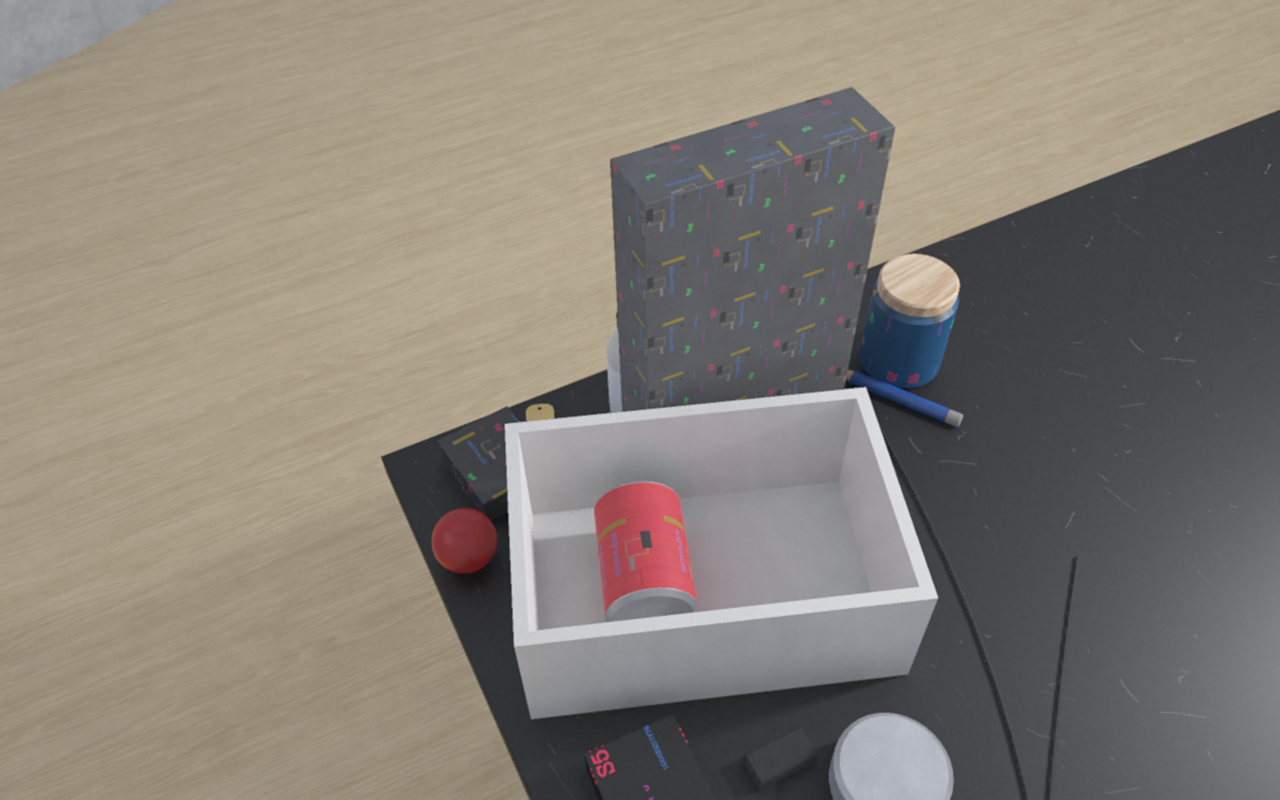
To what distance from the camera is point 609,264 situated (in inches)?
88.87

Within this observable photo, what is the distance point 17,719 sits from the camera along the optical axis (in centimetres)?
160.7

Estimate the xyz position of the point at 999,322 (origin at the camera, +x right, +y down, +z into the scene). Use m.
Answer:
(0.373, -0.080, 1.083)

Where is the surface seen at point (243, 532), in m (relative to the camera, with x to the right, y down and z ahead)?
(-0.693, 0.231, 1.824)

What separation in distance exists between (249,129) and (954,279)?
2.149m

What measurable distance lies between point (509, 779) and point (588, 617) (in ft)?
2.562

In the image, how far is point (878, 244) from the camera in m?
2.284

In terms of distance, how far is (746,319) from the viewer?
33.18 inches

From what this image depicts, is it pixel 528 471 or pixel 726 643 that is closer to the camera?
pixel 726 643

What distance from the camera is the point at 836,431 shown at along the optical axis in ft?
2.930

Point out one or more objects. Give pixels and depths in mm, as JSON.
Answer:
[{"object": "can", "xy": [643, 553], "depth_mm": 818}, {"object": "marker", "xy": [904, 398], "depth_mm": 1003}]

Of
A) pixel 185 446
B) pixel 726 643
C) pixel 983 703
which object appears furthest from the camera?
pixel 185 446

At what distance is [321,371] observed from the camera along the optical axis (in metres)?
2.069

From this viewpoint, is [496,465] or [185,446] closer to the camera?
[496,465]

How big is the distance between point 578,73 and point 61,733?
1926 millimetres

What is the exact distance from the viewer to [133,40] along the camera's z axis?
288.9 centimetres

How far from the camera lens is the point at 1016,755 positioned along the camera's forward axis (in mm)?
784

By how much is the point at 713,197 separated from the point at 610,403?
1.011 feet
